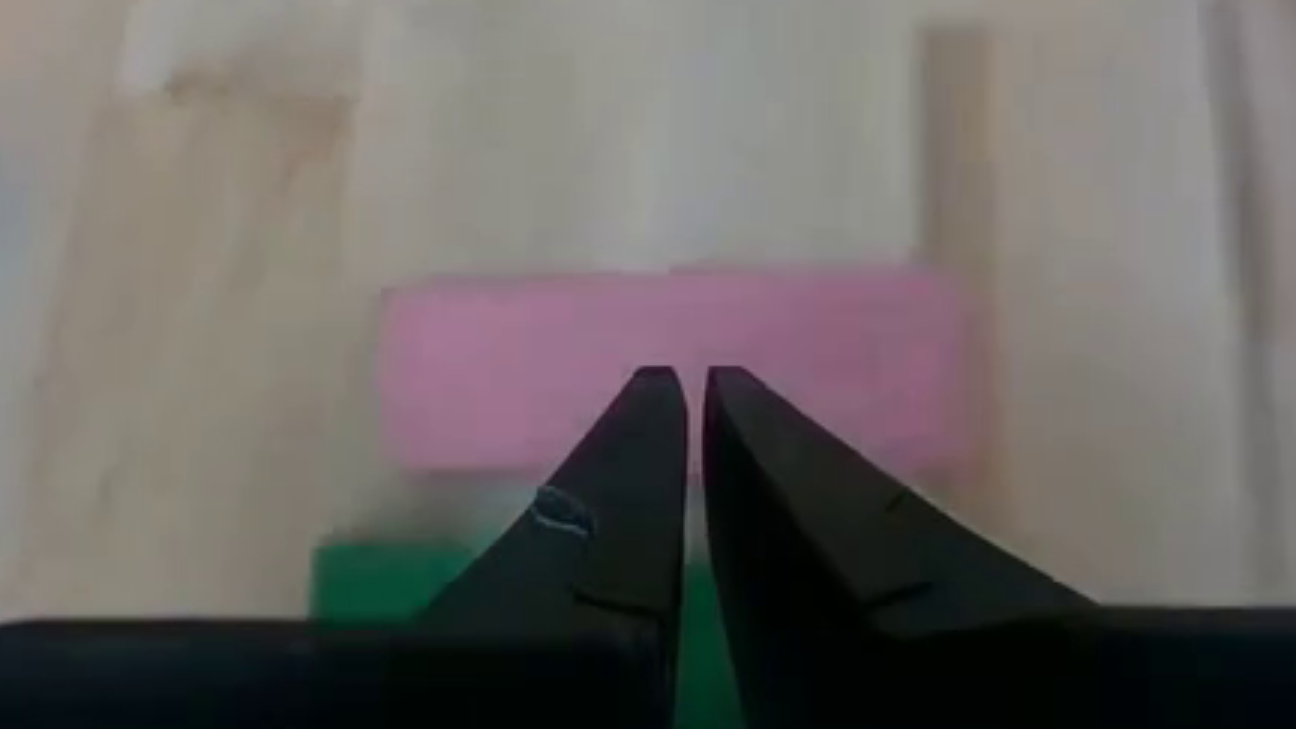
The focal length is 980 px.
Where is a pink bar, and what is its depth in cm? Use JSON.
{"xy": [511, 352], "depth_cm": 14.6}
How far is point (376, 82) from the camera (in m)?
0.158
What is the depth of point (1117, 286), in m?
0.138
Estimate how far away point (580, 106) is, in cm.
15.3
